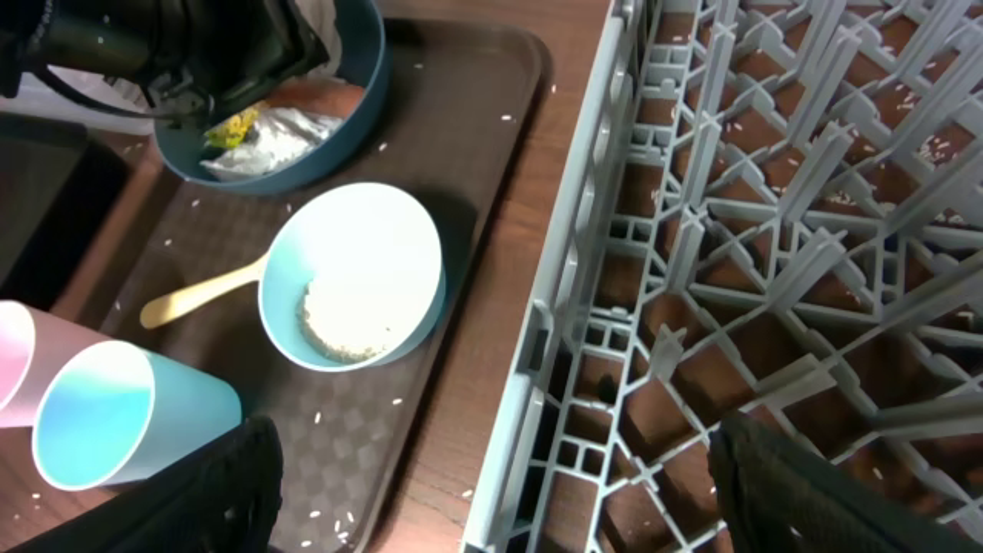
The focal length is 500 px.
Q1. Mirror this picture across its horizontal midline: is the small pink cup located at [42, 340] now left or right of centre?
A1. Left

Q2. Hit the grey pegged dishwasher rack located at [759, 283] from its right side, as seen in the image: would it move toward the picture's middle?
A2. Yes

Q3. If the photo were mistakenly rotated 180 degrees and then flipped top-to-bottom, which side of centre would the small blue cup located at [134, 409] be on, right or left?
A3. Right

